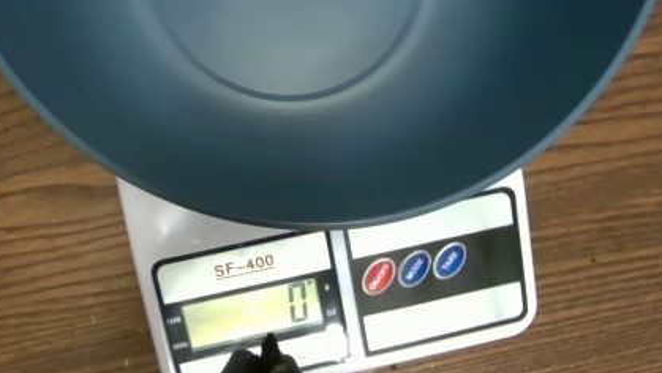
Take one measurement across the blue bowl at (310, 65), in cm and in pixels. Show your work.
Real span ≈ 13.5 cm
Edge pixels: (0, 68), (616, 68)
Span in the image = 616 − 0 = 616 px
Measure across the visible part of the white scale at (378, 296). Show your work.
Real span ≈ 15.3 cm
Edge pixels: (142, 294), (532, 255)
Span in the image = √((532 − 142)² + (294 − 255)²) = 392 px
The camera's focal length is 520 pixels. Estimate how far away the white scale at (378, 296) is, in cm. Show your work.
Distance from the camera = focal length × real span ÷ span in the image = 520 × 15.3 ÷ 392 = 20.3 cm
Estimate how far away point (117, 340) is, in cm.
21.2
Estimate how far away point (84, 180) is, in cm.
20.9
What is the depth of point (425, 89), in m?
0.168
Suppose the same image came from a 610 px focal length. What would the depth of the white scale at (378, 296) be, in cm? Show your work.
Distance from the camera = focal length × real span ÷ span in the image = 610 × 15.3 ÷ 392 = 23.8 cm
